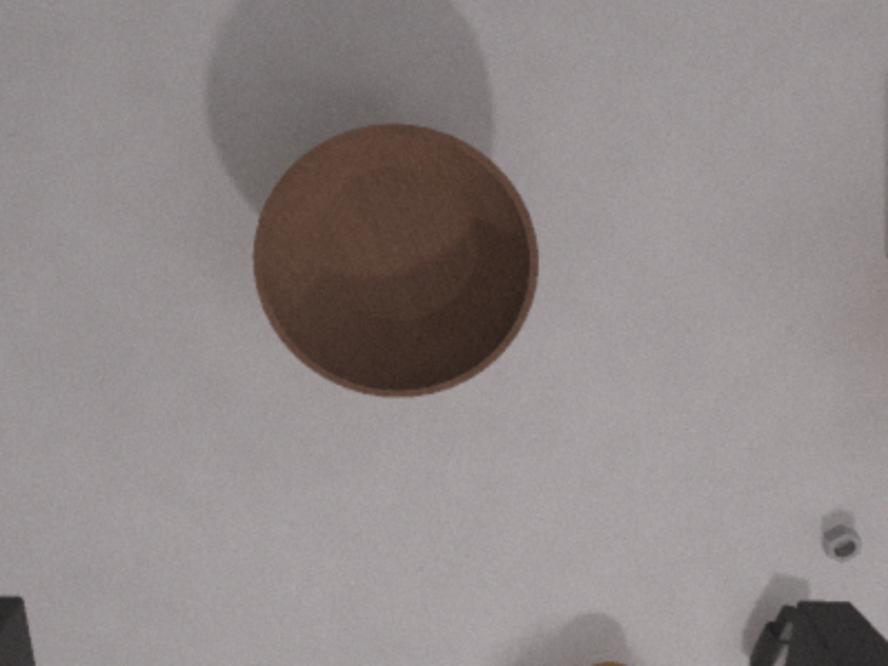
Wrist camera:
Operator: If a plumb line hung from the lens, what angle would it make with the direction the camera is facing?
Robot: about 23 deg
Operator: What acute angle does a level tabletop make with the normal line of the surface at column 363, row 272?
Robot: about 90 deg
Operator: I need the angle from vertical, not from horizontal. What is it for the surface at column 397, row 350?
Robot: about 37 deg
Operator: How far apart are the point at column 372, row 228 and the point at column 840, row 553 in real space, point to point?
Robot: about 9.1 inches
